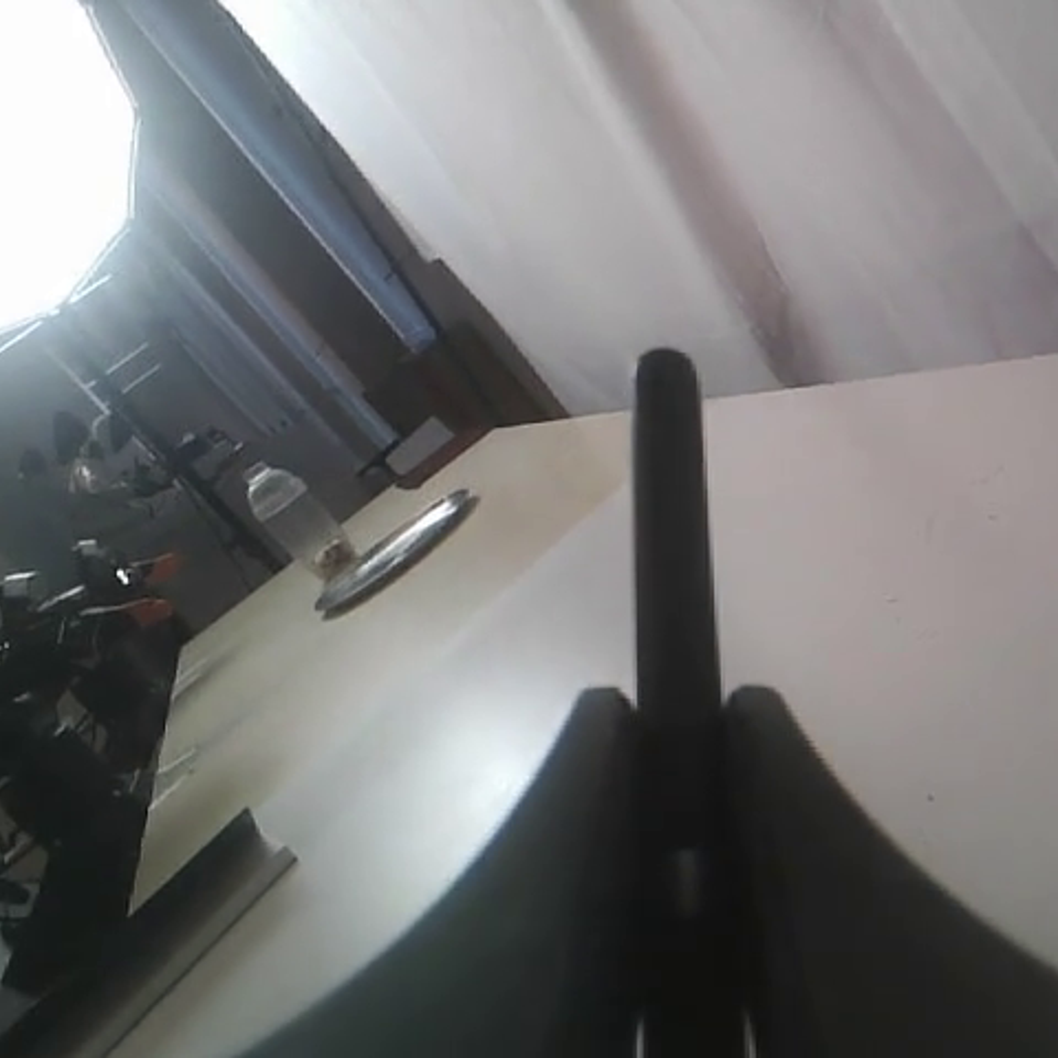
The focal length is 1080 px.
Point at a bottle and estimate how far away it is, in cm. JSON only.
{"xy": [287, 508], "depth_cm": 177.8}
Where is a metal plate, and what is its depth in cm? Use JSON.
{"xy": [393, 552], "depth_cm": 157.7}
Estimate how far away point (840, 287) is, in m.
1.010
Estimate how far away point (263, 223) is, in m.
3.736
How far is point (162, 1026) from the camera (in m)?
0.639
